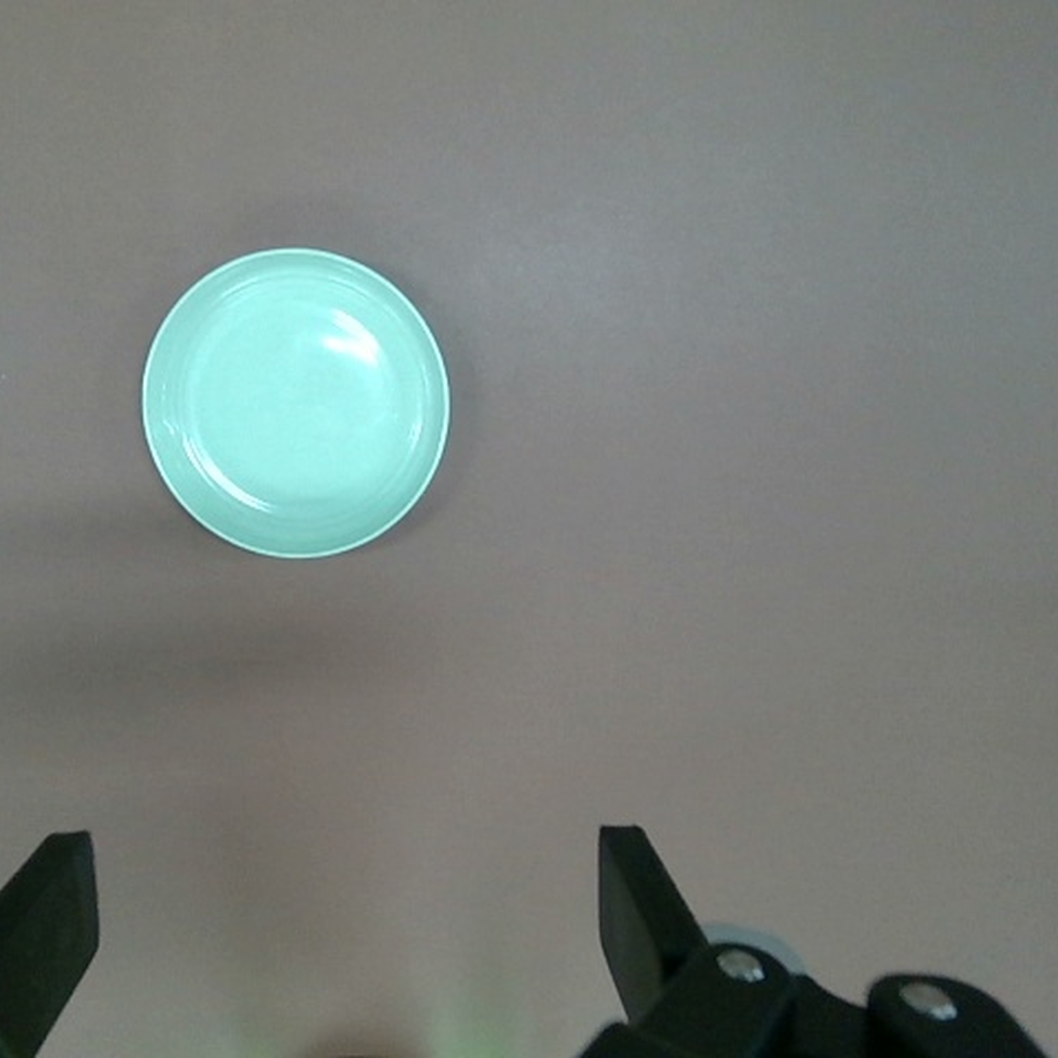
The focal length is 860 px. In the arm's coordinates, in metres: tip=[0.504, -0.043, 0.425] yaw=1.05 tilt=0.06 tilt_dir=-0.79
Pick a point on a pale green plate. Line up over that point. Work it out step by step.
Pale green plate: pixel (294, 373)
Where the gripper would land: (391, 517)
Gap right in the image ~ -0.062 m
Gap up in the image ~ 0.095 m
Image right, in the arm's axes = (cos(yaw), sin(yaw)) = (cos(1.05), sin(1.05)) = (0.498, 0.867)
Image up, in the arm's axes = (-sin(yaw), cos(yaw)) = (-0.867, 0.498)
Move = gap right * image right + gap up * image up = -0.062 * (0.498, 0.867) + 0.095 * (-0.867, 0.498) = (-0.113, -0.006) m
Target = tip + move = (0.504, -0.043) + (-0.113, -0.006) = (0.391, -0.049) m
Distance to move = sqrt((-0.113)**2 + (-0.006)**2) = 0.113 m
Lined up to begin with (within 0.02 m)? 0.113 >= 0.02, so no
